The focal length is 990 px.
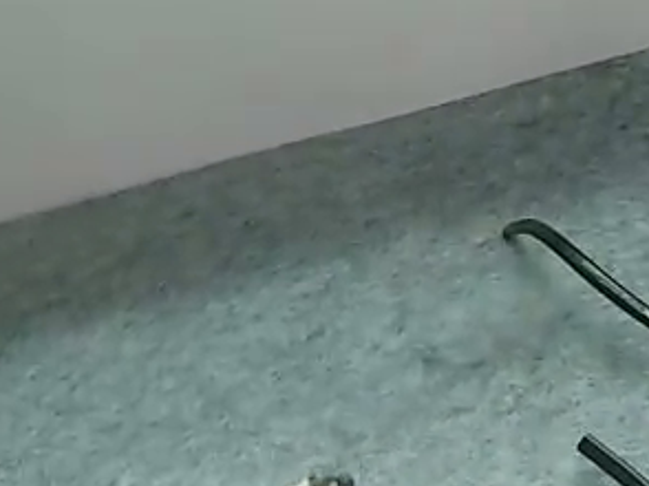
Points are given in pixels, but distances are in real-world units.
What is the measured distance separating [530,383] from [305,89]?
0.742 ft

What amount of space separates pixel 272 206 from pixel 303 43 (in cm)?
7.6

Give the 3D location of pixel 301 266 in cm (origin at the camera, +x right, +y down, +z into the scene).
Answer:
(-0.9, 0.9, 39.6)

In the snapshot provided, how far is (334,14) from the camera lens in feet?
1.484

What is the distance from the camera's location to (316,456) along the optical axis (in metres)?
0.301

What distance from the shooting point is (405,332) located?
0.336 metres

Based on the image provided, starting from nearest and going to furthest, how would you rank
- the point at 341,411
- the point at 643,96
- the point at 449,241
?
the point at 341,411
the point at 449,241
the point at 643,96

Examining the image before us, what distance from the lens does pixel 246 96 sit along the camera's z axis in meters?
0.482

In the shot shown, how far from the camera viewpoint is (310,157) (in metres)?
0.471

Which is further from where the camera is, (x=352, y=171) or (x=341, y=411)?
(x=352, y=171)

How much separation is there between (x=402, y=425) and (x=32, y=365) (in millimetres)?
186

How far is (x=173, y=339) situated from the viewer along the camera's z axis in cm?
38.8

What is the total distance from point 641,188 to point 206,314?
0.559ft

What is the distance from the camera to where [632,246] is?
32.8cm

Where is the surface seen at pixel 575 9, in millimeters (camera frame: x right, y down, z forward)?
(106, -98, 433)

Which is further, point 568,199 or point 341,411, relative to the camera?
point 568,199

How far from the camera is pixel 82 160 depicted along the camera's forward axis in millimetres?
518

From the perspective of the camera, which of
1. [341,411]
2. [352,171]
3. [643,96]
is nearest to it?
[341,411]

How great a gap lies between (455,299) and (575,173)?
0.250 feet

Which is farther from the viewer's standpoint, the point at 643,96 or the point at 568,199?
the point at 643,96

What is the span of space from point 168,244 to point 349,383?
0.522 feet

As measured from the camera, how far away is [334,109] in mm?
478

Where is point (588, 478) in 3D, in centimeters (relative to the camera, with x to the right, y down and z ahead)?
(6.9, 6.1, 25.5)
